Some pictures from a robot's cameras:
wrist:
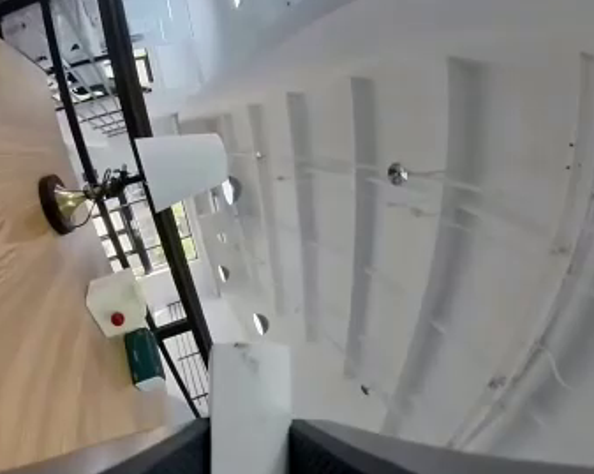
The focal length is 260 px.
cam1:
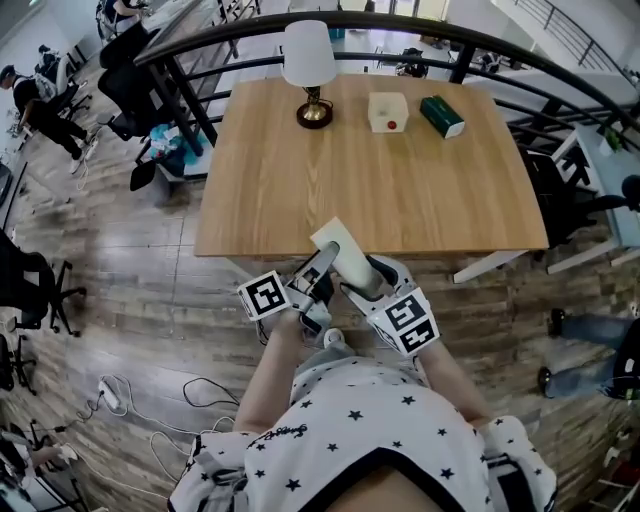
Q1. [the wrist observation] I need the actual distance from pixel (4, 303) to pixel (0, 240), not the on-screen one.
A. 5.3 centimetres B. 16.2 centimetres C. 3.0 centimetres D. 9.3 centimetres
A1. D

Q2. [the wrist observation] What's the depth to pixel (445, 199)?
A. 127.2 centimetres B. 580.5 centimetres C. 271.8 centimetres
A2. C

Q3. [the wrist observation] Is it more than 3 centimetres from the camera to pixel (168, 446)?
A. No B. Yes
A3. B

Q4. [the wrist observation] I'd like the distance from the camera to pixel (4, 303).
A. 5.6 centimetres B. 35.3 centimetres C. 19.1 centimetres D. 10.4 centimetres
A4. C

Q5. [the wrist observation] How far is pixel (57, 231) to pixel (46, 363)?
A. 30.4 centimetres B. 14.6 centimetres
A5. A

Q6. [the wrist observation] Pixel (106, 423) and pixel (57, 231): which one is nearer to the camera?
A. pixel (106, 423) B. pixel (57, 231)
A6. A

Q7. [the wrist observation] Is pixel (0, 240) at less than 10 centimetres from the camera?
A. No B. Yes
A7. A

